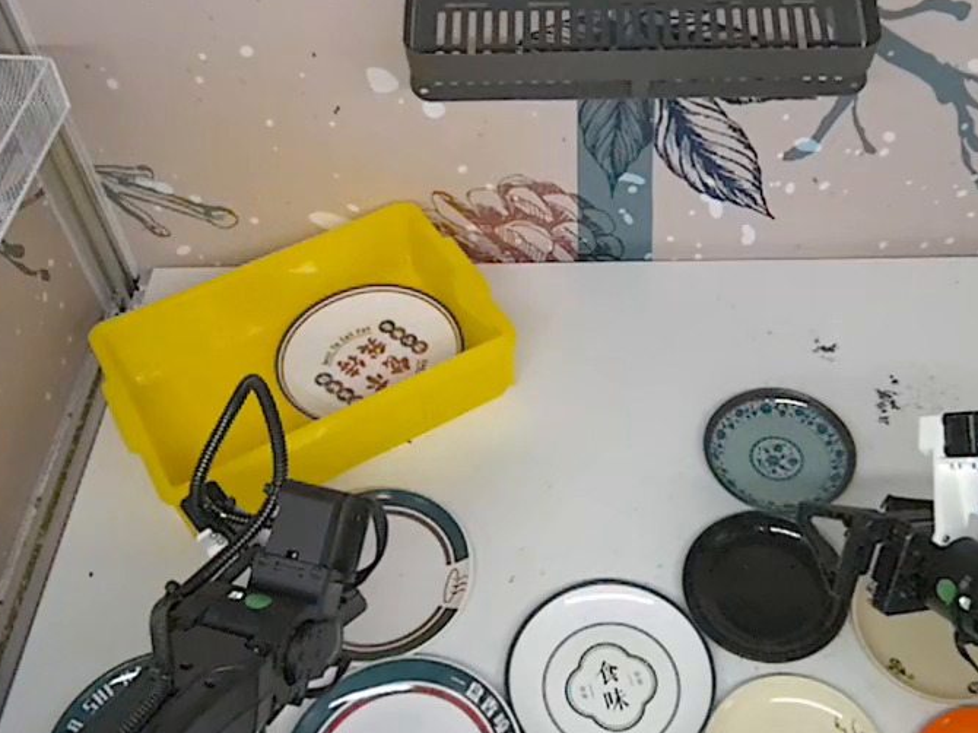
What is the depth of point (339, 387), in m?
1.133
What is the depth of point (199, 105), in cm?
112.5
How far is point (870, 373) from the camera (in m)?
1.155
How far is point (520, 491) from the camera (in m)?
1.062
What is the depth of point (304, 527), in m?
0.691
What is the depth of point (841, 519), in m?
0.745
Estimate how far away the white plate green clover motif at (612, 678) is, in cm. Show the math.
Real span ≈ 17.9 cm
Opposite edges: (508, 678), (717, 678)
Span in the image = 717 - 508 = 209 px
Focal length ≈ 1060 px
Distance from the camera = focal length × real span / span in the image = 1060 × 17.9 / 209 = 90.8 cm
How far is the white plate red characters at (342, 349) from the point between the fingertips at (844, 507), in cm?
58.7
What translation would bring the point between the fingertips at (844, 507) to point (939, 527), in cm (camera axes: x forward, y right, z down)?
-9.5, 4.1, 0.1
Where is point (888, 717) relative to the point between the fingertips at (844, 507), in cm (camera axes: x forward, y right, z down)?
6.9, 5.5, 18.7
